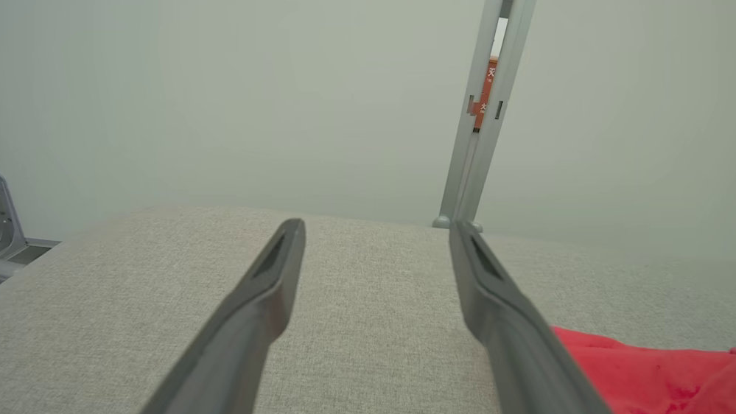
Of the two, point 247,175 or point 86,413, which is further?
point 247,175

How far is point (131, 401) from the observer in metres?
0.22

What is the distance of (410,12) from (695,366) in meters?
0.63

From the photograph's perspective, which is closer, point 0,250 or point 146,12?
point 146,12

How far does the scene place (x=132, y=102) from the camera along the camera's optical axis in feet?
2.31

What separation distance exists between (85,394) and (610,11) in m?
0.86

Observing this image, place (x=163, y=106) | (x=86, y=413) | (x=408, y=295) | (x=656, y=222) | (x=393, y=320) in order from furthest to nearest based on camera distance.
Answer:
(x=656, y=222) > (x=163, y=106) > (x=408, y=295) > (x=393, y=320) > (x=86, y=413)

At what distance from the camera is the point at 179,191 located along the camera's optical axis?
78.7cm

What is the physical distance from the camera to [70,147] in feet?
2.44

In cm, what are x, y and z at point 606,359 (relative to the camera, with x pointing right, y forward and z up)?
(15.9, 23.5, -10.2)

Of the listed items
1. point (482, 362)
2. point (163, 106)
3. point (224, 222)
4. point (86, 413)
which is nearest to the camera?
point (86, 413)

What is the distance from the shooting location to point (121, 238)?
38.6cm

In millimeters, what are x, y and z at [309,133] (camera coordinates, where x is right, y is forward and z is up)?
(-118, 734, 149)

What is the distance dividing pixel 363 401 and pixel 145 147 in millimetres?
733

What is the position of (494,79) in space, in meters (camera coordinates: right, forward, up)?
(0.238, 0.681, 0.241)

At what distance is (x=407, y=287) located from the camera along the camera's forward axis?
0.34 metres

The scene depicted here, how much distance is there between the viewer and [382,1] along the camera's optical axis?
635 millimetres

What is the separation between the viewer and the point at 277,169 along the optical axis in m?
0.77

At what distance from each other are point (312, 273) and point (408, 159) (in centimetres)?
46.1

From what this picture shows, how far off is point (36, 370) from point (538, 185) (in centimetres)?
80.7

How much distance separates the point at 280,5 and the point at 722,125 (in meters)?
0.89

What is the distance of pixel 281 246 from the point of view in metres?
0.09
